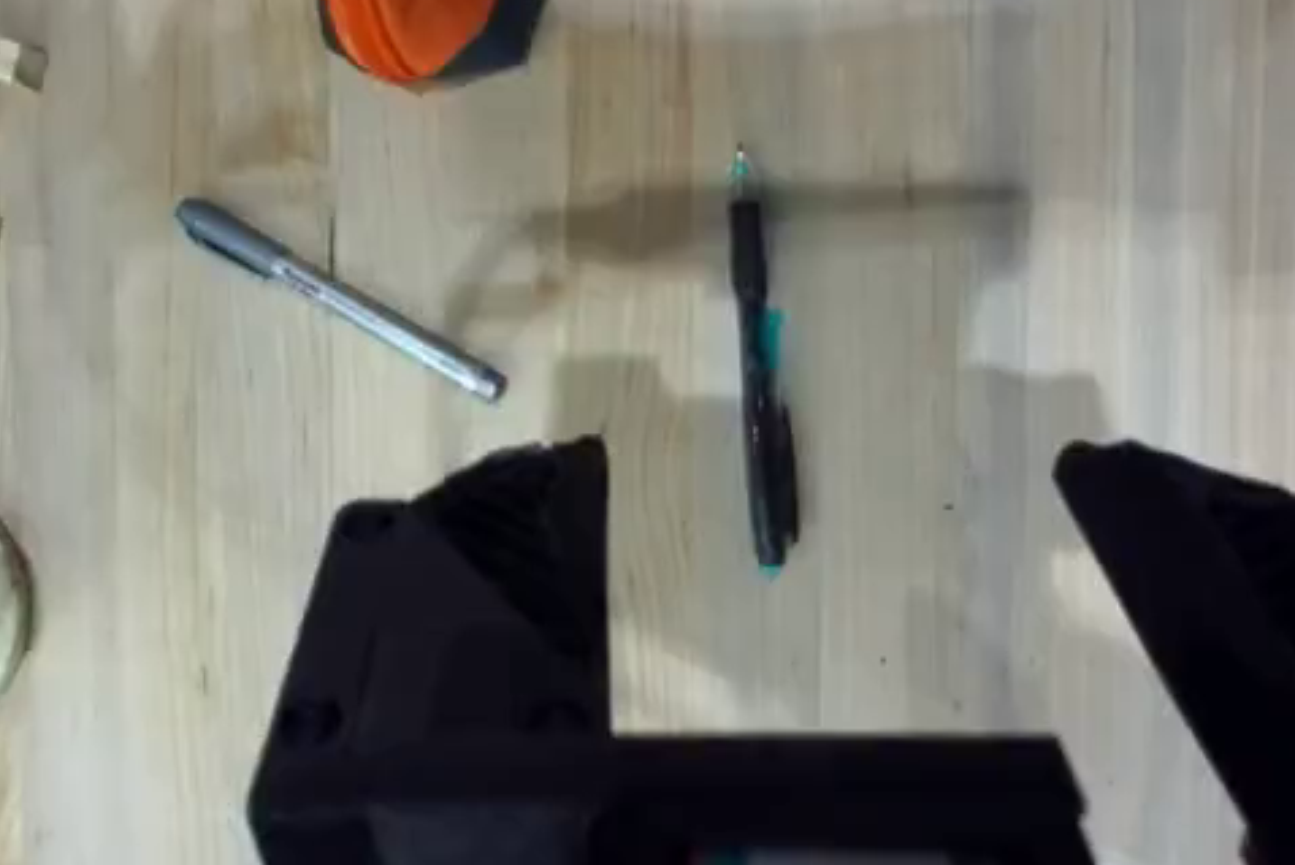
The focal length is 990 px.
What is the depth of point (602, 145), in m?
0.355
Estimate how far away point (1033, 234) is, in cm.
33.3
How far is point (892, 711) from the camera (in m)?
0.348
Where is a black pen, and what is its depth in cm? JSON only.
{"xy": [770, 465], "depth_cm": 34.4}
